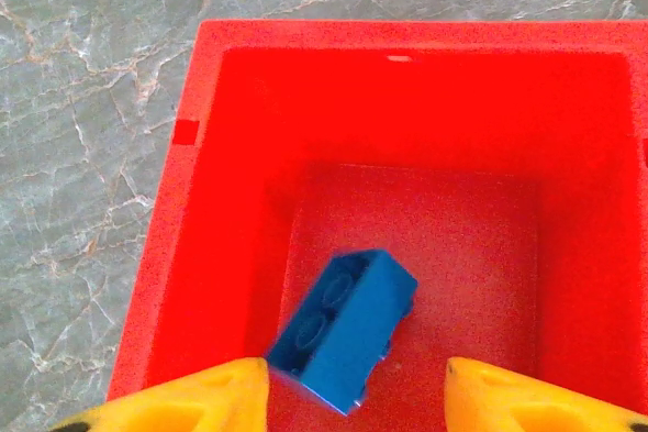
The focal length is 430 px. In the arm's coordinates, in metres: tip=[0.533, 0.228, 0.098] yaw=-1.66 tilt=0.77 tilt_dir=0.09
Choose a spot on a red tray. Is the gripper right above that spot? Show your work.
Red tray: at (177, 233)
Going straight down, the gripper lands at: (391, 367)
Gap right in the picture ≈ -0.042 m
Gap up in the picture ≈ 0.032 m
Picture right, in the arm's axes = (cos(yaw), sin(yaw)) = (cos(-1.66), sin(-1.66)) = (-0.089, -0.996)
Picture up, in the arm's axes = (-sin(yaw), cos(yaw)) = (0.996, -0.089)
Move = gap right × picture right + gap up × picture up = -0.042 × (-0.089, -0.996) + 0.032 × (0.996, -0.089) = (0.036, 0.039) m
Goal = tip + move = (0.533, 0.228) + (0.036, 0.039) = (0.569, 0.267) m
Distance to move = √(0.036² + 0.039²) = 0.053 m
Lined up (within 0.02 m)? 0.053 ≥ 0.02, so no
